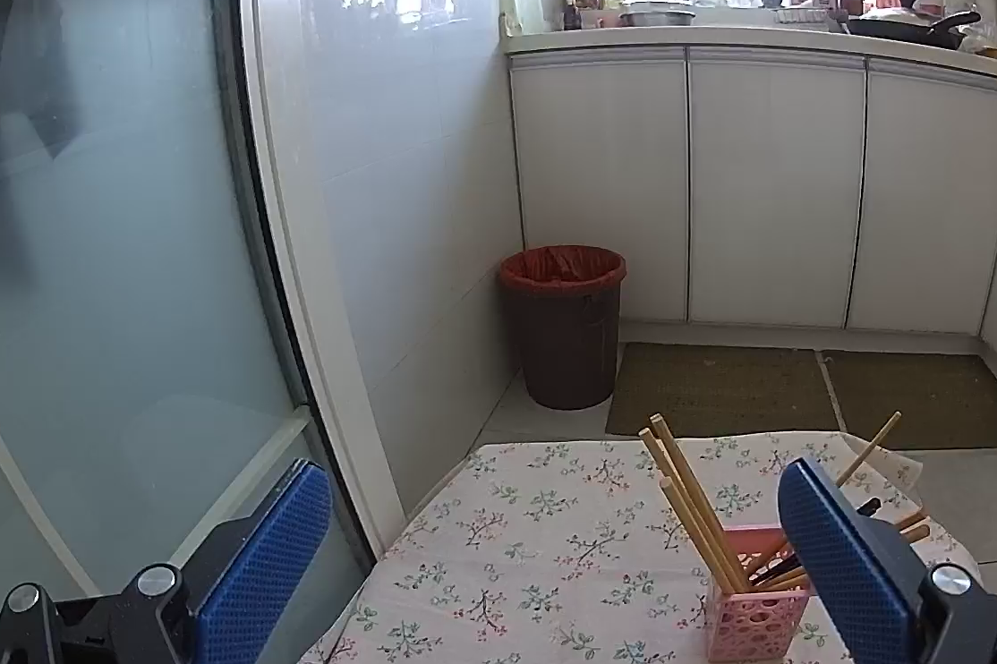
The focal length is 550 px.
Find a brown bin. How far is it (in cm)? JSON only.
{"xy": [565, 290], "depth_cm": 105.7}
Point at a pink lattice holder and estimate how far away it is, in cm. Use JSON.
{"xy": [754, 625], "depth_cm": 35.7}
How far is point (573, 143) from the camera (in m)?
1.22
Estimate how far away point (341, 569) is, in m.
0.50
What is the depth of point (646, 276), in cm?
131.8
